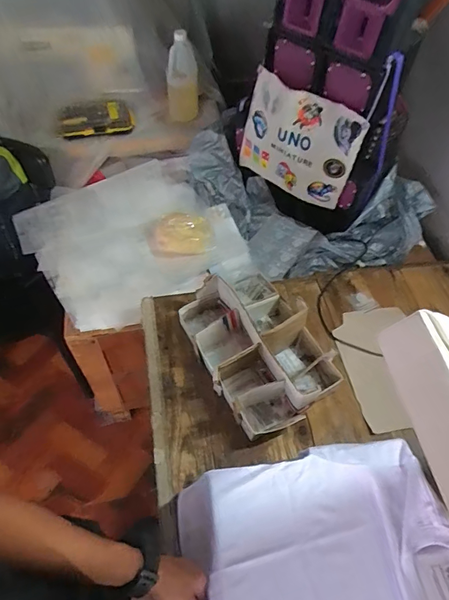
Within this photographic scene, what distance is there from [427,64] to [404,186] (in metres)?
0.316

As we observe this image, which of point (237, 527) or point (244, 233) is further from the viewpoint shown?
point (244, 233)

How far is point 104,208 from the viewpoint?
116.9cm

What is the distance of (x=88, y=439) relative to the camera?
143.0 centimetres

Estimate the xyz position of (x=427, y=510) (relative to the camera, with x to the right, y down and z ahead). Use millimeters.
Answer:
(284, 294, 566)

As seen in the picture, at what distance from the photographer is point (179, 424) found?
76.3 centimetres

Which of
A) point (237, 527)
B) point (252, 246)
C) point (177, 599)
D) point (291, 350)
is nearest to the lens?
point (177, 599)

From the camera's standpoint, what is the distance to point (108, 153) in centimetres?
119.3

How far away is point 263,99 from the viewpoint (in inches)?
36.00

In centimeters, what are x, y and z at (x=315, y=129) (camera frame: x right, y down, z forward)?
(19.8, -37.1, 88.5)

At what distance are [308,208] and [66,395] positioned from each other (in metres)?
1.069

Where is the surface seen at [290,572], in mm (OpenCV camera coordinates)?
(85, 352, 525)

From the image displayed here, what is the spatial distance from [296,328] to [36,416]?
3.758 ft

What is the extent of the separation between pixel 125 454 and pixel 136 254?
74.0 cm

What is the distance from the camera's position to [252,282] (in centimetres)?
89.0

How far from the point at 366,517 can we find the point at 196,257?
0.691m

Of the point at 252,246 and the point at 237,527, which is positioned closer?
the point at 237,527

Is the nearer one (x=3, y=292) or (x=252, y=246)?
(x=252, y=246)

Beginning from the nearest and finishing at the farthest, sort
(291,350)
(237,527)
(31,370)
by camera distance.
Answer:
(237,527) < (291,350) < (31,370)

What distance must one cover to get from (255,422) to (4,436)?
3.754 feet

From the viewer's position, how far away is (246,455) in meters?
0.739

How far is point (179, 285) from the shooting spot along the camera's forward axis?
1.011 metres

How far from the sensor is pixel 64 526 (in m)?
0.450
